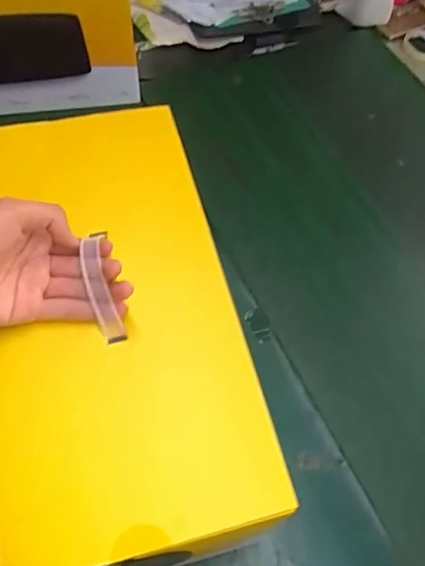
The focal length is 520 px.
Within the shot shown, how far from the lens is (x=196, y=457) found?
0.372 m

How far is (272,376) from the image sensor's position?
0.652 metres

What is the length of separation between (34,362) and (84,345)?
3.8cm

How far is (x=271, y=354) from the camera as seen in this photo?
66.9 centimetres

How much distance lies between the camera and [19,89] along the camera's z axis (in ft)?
2.761

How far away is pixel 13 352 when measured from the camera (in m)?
0.394

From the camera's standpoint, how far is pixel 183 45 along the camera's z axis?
1.022 m

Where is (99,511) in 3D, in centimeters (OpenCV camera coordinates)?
(-7.5, 15.1, 34.3)

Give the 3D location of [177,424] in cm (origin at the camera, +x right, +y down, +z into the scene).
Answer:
(-2.6, 10.5, 38.5)

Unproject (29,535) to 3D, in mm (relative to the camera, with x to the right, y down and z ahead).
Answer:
(-118, 162, 334)

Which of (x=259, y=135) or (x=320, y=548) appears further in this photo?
(x=259, y=135)

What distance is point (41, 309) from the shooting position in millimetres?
408

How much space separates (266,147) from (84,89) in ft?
1.117

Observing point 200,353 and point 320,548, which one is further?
point 320,548

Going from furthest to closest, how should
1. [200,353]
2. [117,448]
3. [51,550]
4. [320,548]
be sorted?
1. [320,548]
2. [200,353]
3. [117,448]
4. [51,550]

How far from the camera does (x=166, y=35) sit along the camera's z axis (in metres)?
1.008

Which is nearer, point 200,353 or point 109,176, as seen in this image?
point 200,353

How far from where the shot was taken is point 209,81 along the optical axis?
987 millimetres

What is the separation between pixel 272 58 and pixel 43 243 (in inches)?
29.60

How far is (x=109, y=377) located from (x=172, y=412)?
5.6 centimetres

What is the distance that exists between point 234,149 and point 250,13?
296 mm

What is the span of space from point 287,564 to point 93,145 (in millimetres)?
497

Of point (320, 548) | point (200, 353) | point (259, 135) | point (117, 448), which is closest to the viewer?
point (117, 448)
